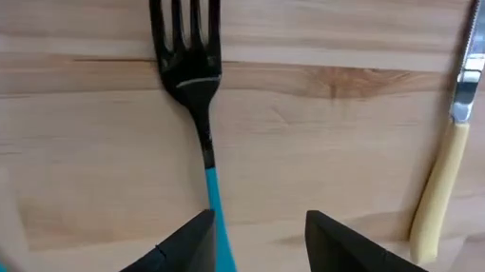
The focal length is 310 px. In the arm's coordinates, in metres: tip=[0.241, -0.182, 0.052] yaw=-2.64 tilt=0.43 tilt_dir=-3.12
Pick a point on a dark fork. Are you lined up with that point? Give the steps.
Dark fork: at (200, 122)
Spot straight below the gripper: (217, 158)
Offset right in the image ≈ -0.007 m
Offset up in the image ≈ 0.021 m
Image right, in the arm's axes = (cos(yaw), sin(yaw)) = (cos(-2.64), sin(-2.64)) = (-0.877, -0.481)
Image up, in the arm's axes = (-sin(yaw), cos(yaw)) = (0.481, -0.877)
Move = offset right * image right + offset up * image up = -0.007 * (-0.877, -0.481) + 0.021 * (0.481, -0.877) = (0.016, -0.015) m
New position = tip + move = (0.241, -0.182) + (0.016, -0.015) = (0.257, -0.197) m
Length of the move = sqrt(0.016^2 + (-0.015)^2) = 0.022 m
Lined up (within 0.02 m)? 0.022 >= 0.02, so no
